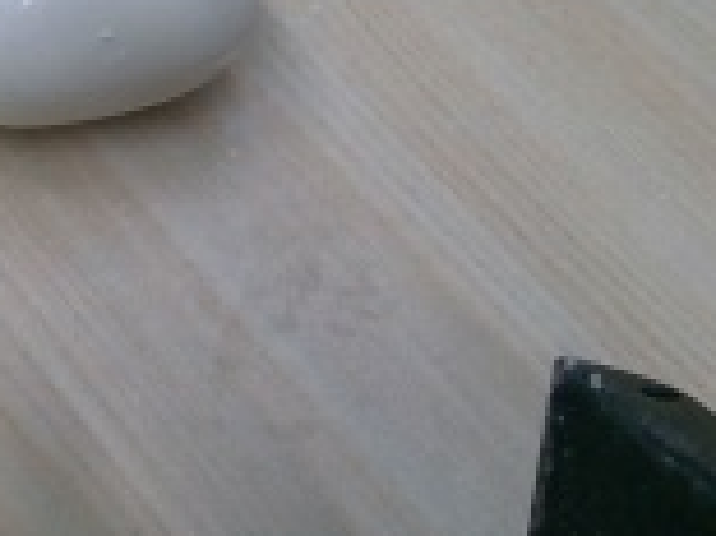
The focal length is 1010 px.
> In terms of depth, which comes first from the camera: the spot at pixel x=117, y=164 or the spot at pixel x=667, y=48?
spot at pixel x=117, y=164
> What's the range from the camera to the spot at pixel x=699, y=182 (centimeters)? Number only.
17.1
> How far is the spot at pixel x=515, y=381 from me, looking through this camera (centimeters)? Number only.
14.9
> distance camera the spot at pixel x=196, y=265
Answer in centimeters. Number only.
14.7
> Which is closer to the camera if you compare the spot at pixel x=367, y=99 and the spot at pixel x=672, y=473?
spot at pixel x=672, y=473
